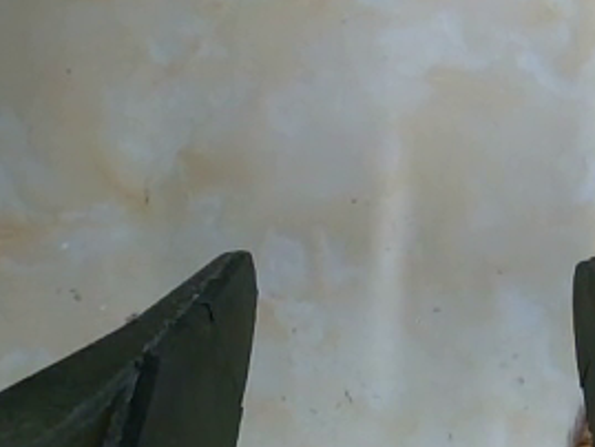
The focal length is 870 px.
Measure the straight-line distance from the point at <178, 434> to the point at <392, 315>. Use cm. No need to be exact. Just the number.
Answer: 13
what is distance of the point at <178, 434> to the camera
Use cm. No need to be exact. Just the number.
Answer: 11
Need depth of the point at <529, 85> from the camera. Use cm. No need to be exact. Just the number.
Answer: 23
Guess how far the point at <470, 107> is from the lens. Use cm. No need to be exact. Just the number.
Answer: 23
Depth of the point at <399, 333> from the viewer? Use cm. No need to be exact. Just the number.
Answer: 23
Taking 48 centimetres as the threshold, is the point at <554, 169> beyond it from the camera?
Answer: Nope
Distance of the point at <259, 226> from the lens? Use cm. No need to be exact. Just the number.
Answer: 23
